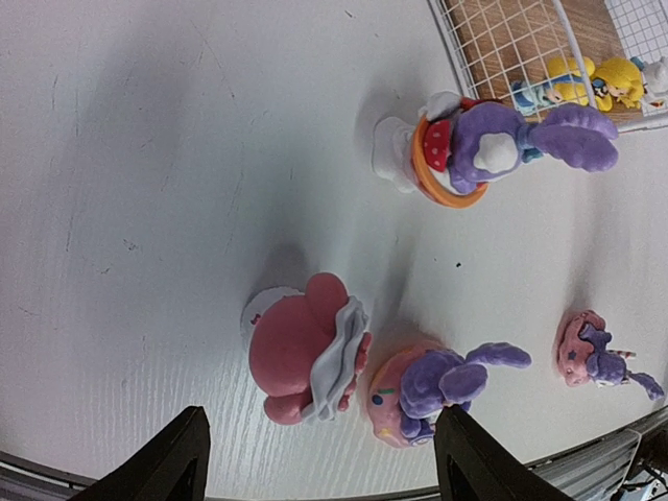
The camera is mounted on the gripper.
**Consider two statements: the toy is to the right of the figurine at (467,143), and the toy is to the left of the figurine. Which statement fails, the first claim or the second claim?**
the first claim

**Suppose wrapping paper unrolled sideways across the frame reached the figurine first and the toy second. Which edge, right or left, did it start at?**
right

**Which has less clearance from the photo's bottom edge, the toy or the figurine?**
the toy

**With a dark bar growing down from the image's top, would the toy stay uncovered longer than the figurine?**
yes

